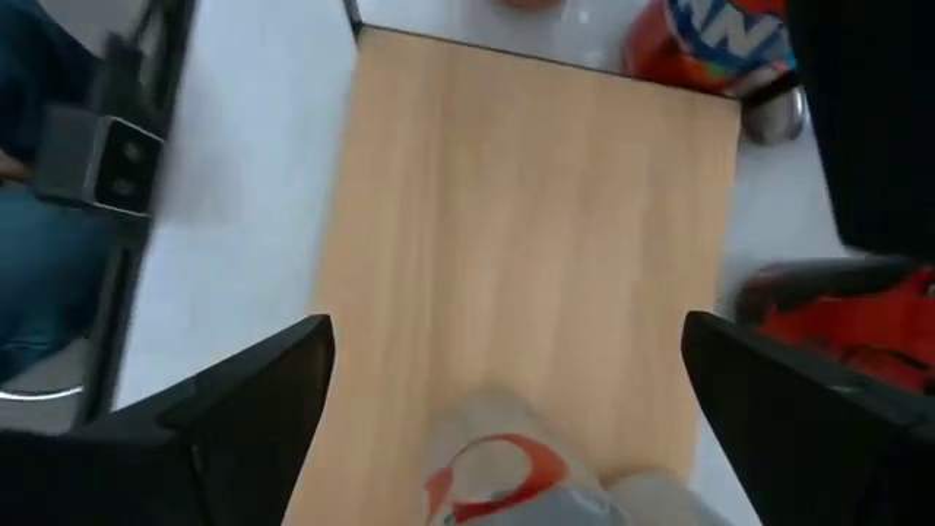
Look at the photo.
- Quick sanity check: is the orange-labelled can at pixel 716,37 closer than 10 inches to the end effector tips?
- Yep.
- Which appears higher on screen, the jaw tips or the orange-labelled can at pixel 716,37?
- The orange-labelled can at pixel 716,37.
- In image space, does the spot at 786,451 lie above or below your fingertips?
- Below.
